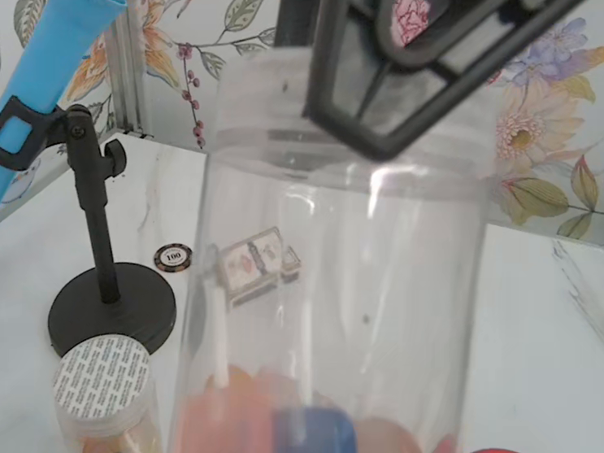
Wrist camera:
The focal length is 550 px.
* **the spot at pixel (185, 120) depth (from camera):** 0.783 metres
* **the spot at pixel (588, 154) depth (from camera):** 0.646 metres
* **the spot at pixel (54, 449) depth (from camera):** 0.382 metres
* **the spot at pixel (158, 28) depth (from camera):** 0.736 metres
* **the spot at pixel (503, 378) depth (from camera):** 0.472 metres
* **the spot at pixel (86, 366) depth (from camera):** 0.295 metres
